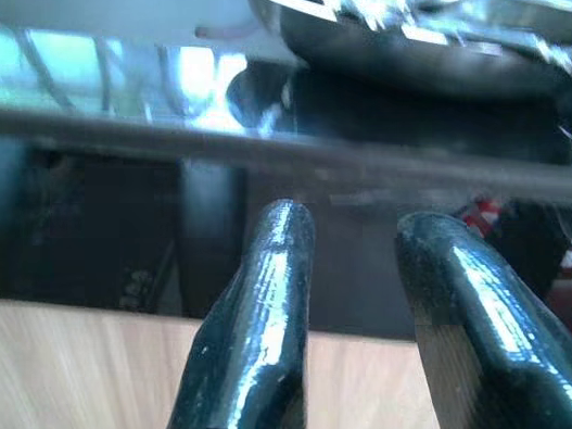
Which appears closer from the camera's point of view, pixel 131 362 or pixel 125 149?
pixel 125 149

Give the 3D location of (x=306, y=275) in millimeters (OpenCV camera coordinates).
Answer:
(3, 10, 71)

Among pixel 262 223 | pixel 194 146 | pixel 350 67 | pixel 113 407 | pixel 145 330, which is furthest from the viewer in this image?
pixel 113 407

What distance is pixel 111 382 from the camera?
0.298 meters

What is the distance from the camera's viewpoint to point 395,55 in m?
0.177

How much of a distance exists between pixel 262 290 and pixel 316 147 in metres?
0.104

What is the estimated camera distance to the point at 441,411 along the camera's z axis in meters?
0.073

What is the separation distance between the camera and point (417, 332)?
0.085 m

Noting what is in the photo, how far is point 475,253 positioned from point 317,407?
0.268 m

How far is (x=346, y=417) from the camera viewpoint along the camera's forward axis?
312 mm

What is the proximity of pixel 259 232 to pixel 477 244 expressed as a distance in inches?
1.51

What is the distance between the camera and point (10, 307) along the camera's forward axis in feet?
0.819

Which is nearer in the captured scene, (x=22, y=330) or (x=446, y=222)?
(x=446, y=222)

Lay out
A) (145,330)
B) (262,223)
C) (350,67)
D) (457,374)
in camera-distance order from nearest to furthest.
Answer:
(457,374)
(262,223)
(350,67)
(145,330)

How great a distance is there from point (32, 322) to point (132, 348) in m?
0.060

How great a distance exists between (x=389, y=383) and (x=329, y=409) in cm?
5.2

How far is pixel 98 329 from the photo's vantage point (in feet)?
0.849

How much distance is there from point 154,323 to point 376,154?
164 mm

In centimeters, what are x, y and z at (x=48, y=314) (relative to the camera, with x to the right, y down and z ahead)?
(-13.7, 5.7, 25.2)

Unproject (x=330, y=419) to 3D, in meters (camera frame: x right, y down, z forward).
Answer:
(0.032, 0.149, 0.316)

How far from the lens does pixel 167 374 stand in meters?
0.287

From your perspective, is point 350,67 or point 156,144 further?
point 350,67

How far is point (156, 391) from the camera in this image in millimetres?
302
